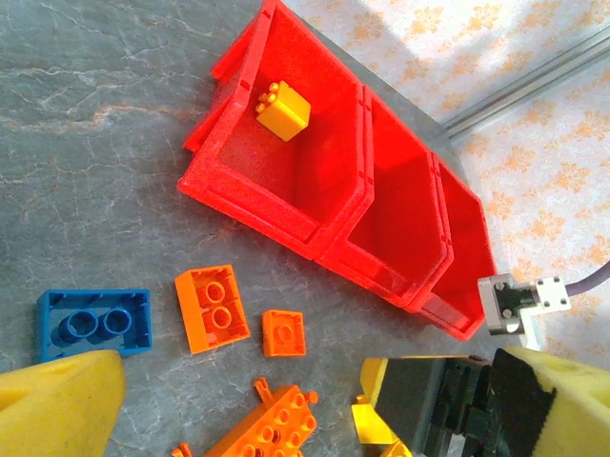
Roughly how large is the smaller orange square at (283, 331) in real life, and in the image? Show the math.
Real size ≈ 3.2 cm
Endpoints: (283, 311), (284, 357)
Size in the image = sqrt((284 - 283)^2 + (357 - 311)^2) = 46 px
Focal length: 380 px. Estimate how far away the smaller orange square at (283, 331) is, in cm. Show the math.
Depth = focal length * real size / size in the image = 380 * 3.2 / 46 = 26.4 cm
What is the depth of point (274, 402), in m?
0.238
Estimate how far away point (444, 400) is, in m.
0.227
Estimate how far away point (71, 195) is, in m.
0.214
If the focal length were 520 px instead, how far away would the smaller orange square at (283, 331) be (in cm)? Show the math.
Depth = focal length * real size / size in the image = 520 * 3.2 / 46 = 36.2 cm
